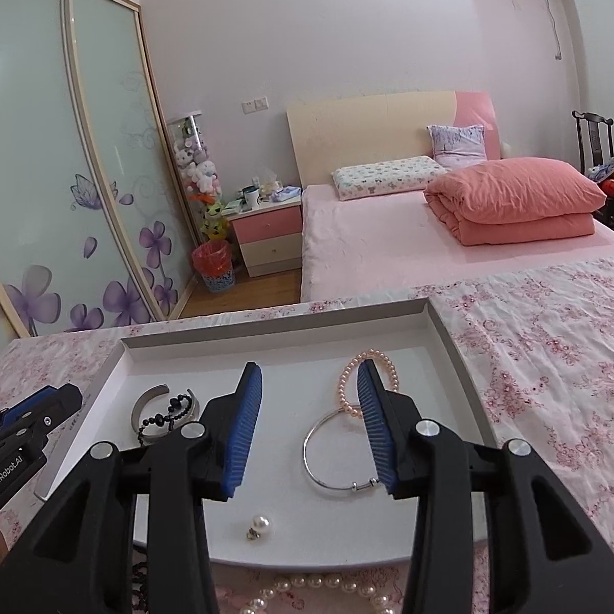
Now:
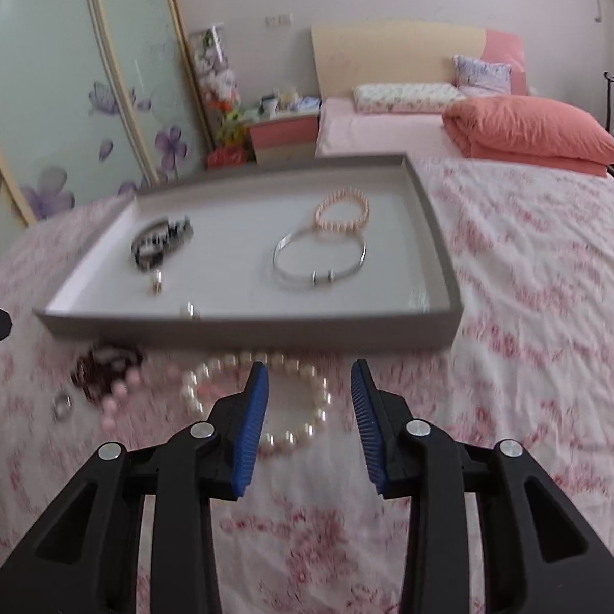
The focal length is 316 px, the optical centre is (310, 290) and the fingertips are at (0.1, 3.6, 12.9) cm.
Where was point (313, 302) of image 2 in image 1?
[358, 516]
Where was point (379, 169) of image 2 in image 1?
[398, 317]
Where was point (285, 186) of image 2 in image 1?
[297, 341]
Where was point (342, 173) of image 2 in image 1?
[358, 325]
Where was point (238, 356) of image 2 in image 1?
[289, 582]
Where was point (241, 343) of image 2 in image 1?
[290, 570]
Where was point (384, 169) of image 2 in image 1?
[404, 317]
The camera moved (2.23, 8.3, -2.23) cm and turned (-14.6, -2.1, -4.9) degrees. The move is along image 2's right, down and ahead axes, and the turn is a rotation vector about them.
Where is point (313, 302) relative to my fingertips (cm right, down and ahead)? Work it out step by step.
In image 1: (358, 516)
Lens distortion: too large to triangulate
Estimated depth ≈ 20.0 cm
Right of the camera = (x − centre x) × depth ÷ focal length = (313 − 310) × 20.0 ÷ 316 = 0.2 cm
Down from the camera = (y − centre y) × depth ÷ focal length = (302 − 290) × 20.0 ÷ 316 = 0.8 cm
From the fingertips = (right, down, depth) − fingertips = (0.2, 0.8, 20.0) − (0.1, 3.6, 12.9) = (0.1, -2.8, 7.1) cm
Would the fingertips close on that exact spot? no
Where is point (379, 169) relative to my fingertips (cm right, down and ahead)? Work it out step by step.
In image 1: (398, 317)
Lens distortion: too large to triangulate
Estimated depth ≈ 29.1 cm
Right of the camera ≈ 6.8 cm
Down from the camera ≈ -12.0 cm
From the fingertips = (right, down, depth) − fingertips = (6.8, -12.0, 29.1) − (0.1, 3.6, 12.9) = (6.7, -15.6, 16.2) cm
Would the fingertips close on that exact spot? no
